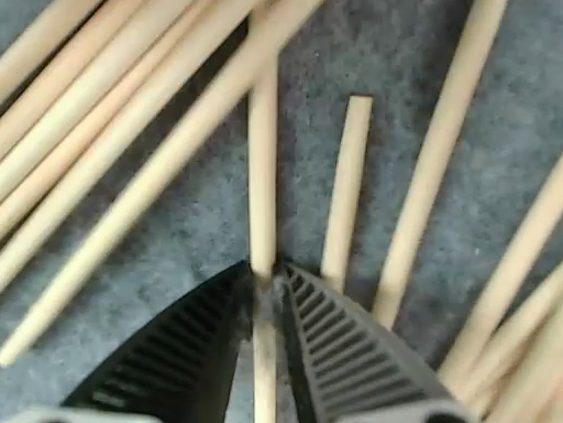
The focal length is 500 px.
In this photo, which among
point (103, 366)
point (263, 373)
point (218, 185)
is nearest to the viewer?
point (103, 366)

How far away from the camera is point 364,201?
0.112 meters

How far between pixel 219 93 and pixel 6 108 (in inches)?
1.80

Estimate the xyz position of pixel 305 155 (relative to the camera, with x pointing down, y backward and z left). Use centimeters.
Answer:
(-1.2, -10.7, -0.5)

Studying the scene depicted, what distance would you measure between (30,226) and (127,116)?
1.44 inches

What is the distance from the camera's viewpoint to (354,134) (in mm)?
101

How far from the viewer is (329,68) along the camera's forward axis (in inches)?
3.90

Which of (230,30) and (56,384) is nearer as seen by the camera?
(230,30)

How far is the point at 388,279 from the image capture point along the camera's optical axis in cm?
11.6

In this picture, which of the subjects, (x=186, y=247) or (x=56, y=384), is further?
(x=56, y=384)

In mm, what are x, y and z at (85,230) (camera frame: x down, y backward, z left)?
(5, -118, 47)

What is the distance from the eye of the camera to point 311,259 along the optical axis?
0.119m

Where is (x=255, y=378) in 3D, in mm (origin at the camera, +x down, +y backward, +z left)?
(44, -133, 7)

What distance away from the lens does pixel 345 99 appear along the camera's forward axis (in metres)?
0.102

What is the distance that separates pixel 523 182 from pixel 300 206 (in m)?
0.048

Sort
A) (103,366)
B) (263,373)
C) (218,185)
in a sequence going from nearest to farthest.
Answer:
(103,366)
(218,185)
(263,373)

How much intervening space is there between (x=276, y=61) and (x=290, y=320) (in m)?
0.055

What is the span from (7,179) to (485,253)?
0.356ft

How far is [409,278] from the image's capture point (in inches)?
4.71

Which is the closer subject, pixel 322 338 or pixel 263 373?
pixel 322 338

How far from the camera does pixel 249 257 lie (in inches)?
4.70

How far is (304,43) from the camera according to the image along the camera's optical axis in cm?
9.7

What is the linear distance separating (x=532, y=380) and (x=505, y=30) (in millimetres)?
80
